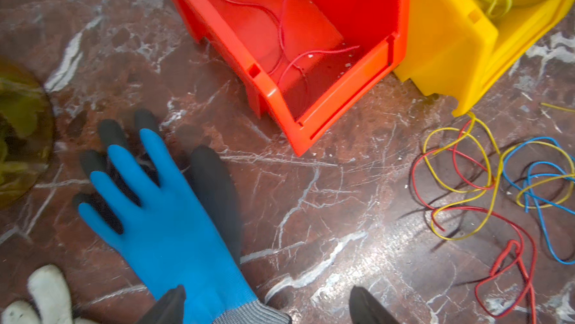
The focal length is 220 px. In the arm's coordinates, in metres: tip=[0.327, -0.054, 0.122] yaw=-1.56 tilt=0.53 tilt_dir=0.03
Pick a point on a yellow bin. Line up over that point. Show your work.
Yellow bin: pixel (462, 49)
Where the gripper would land: (267, 239)
Gap right in the image: about 0.133 m
Gap up in the image: about 0.133 m
Image right, in the arm's axes = (cos(yaw), sin(yaw)) = (cos(-1.56), sin(-1.56)) = (0.011, -1.000)
Image up, in the arm's axes = (-sin(yaw), cos(yaw)) = (1.000, 0.011)
Move = gap right * image right + gap up * image up = 0.133 * (0.011, -1.000) + 0.133 * (1.000, 0.011) = (0.134, -0.132) m
New position = tip + move = (0.327, -0.054) + (0.134, -0.132) = (0.461, -0.186) m
Length of the move = sqrt(0.134^2 + (-0.132)^2) = 0.188 m
Lined up before moving (within 0.02 m)? 0.188 >= 0.02, so no
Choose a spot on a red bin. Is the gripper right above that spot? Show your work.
Red bin: pixel (339, 26)
Where the gripper would land: (267, 239)
Gap right in the image: about 0.069 m
Gap up in the image: about 0.188 m
Image right, in the arm's axes = (cos(yaw), sin(yaw)) = (cos(-1.56), sin(-1.56)) = (0.011, -1.000)
Image up, in the arm's axes = (-sin(yaw), cos(yaw)) = (1.000, 0.011)
Move = gap right * image right + gap up * image up = 0.069 * (0.011, -1.000) + 0.188 * (1.000, 0.011) = (0.189, -0.067) m
New position = tip + move = (0.327, -0.054) + (0.189, -0.067) = (0.516, -0.121) m
Length of the move = sqrt(0.189^2 + (-0.067)^2) = 0.201 m
Lined up (within 0.02 m)? 0.201 >= 0.02, so no
